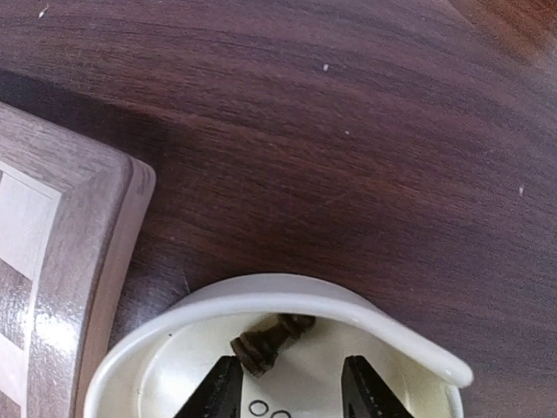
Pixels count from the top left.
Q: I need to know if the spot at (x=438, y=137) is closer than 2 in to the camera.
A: no
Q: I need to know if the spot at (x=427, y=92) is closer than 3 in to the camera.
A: no
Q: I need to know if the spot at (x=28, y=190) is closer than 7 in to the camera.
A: yes
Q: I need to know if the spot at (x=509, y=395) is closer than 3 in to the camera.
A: no
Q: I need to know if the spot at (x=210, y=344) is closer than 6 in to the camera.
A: yes
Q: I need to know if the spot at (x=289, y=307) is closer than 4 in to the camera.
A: yes
